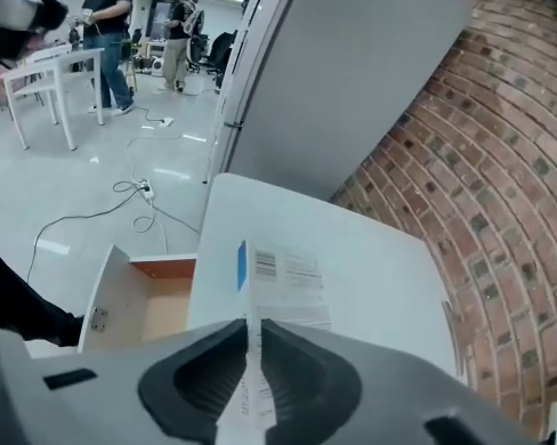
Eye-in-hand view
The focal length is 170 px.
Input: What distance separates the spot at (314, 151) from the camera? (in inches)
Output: Approximately 23.9 inches.
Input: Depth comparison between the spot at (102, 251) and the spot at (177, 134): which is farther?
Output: The spot at (177, 134).
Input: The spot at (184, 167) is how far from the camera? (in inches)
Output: Approximately 49.6 inches.
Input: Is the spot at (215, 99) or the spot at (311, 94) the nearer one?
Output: The spot at (311, 94).
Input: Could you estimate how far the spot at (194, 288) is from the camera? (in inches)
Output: Approximately 5.1 inches.
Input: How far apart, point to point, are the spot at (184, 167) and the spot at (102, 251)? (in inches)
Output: Approximately 35.7 inches.
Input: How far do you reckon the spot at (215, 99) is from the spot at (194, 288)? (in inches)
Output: Approximately 138.8 inches.
